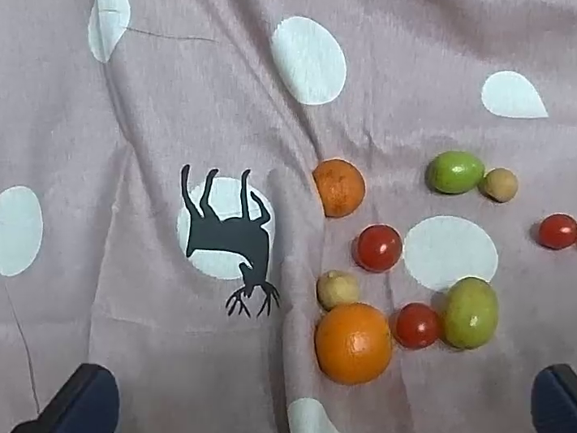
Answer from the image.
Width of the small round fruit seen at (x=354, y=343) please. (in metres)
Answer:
I'd estimate 0.042 metres.
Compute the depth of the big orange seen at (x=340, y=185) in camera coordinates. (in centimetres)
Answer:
Approximately 35.2 centimetres.
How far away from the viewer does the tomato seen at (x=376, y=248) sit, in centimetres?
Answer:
Roughly 32.4 centimetres from the viewpoint.
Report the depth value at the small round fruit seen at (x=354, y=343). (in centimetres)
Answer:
Estimated at 26.0 centimetres.
